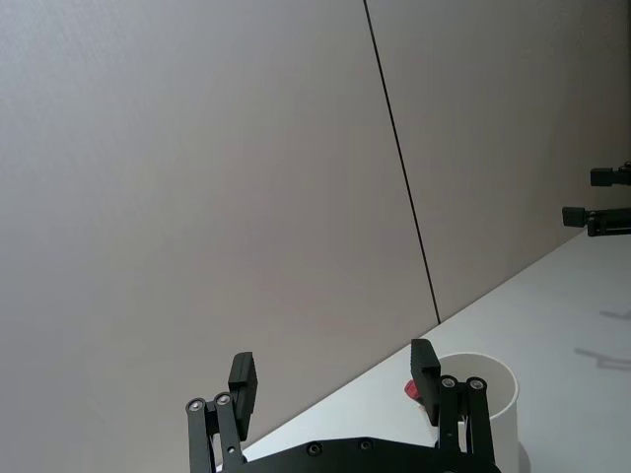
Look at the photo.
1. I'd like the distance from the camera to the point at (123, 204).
0.388 meters
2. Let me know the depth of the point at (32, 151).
0.347 meters
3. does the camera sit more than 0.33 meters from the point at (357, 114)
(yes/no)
yes
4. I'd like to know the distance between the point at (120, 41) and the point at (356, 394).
0.492 meters
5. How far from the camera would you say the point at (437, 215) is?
0.583 meters
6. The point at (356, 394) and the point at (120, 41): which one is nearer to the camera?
the point at (120, 41)
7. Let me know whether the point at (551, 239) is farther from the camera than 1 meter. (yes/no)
no
